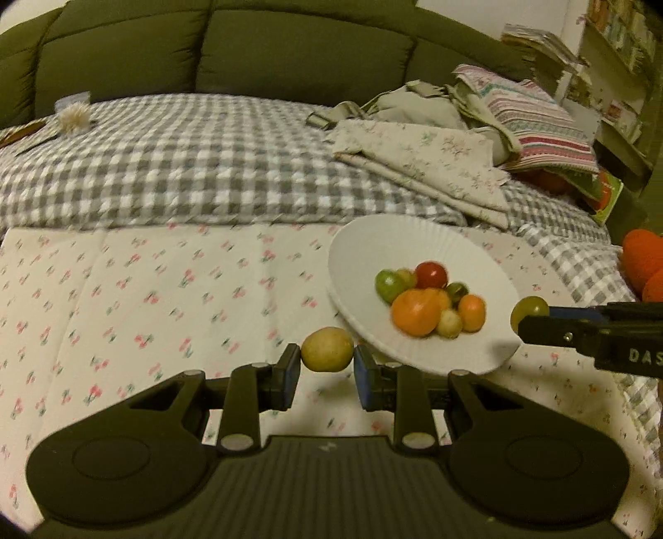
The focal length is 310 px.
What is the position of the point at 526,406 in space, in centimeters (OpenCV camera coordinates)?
(5.1, 3.3, 6.3)

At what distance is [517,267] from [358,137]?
12.47 inches

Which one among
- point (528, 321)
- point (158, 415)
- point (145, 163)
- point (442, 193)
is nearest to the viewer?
point (158, 415)

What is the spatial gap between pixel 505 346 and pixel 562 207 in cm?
52.3

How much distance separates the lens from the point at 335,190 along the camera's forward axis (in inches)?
14.87

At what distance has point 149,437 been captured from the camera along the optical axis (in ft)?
0.18

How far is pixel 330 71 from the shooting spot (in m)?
0.67

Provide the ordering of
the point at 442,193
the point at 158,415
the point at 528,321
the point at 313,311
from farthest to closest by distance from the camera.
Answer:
the point at 442,193
the point at 313,311
the point at 528,321
the point at 158,415

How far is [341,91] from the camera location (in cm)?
70.1

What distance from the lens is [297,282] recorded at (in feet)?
0.99

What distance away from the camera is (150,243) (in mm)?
302

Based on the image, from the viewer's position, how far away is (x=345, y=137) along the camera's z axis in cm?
43.8

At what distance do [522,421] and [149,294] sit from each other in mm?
292

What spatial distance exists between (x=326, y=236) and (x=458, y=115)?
1.628 feet

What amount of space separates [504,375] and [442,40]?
3.125 ft

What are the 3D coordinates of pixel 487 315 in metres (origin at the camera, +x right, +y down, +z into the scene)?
(0.164, 0.038, 0.286)

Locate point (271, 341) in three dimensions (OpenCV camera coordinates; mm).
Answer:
(-46, 52, 246)

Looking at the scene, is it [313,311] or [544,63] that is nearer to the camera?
[313,311]

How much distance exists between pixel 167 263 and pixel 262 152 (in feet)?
0.65

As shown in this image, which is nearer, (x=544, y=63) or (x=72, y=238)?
(x=72, y=238)

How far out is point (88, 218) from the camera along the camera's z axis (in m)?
0.29

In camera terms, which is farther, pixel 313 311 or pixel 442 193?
pixel 442 193

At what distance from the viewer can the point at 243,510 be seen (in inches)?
1.62
